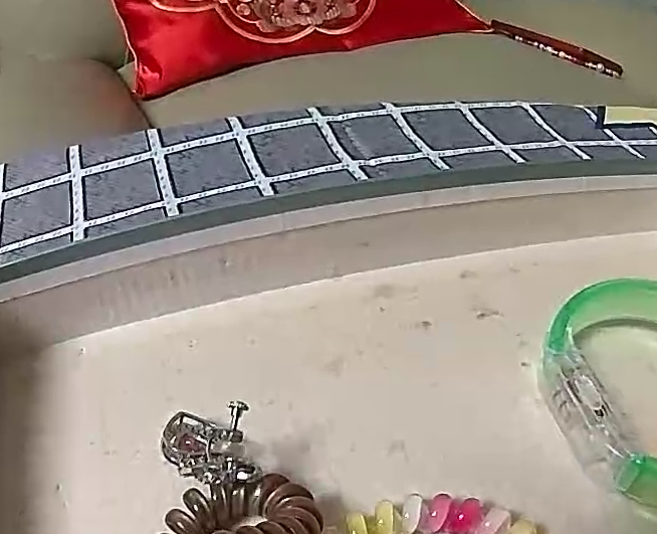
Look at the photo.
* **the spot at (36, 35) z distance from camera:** 775 mm
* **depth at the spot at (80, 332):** 184 mm
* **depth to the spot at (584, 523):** 135 mm
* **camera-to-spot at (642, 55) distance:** 658 mm
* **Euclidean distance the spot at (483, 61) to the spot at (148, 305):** 537 mm
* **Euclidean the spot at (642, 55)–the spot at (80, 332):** 717 mm
